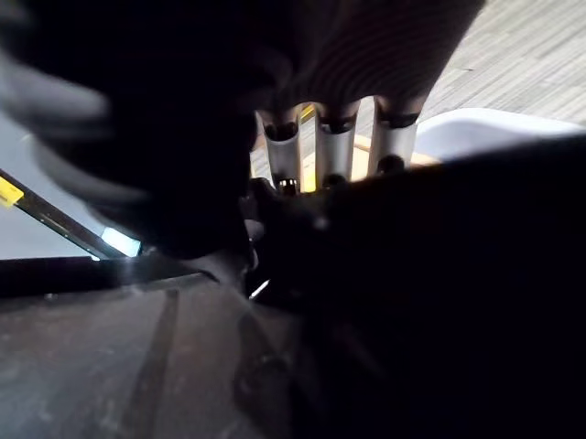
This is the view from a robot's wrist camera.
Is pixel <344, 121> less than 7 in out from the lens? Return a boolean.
true
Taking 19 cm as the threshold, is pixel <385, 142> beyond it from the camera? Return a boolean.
false
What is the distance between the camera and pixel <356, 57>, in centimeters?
approx. 6.9 cm
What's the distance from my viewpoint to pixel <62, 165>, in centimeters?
approx. 6.4 cm
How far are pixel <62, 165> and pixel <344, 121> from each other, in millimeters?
approx. 85 mm
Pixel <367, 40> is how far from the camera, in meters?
approx. 0.064 m
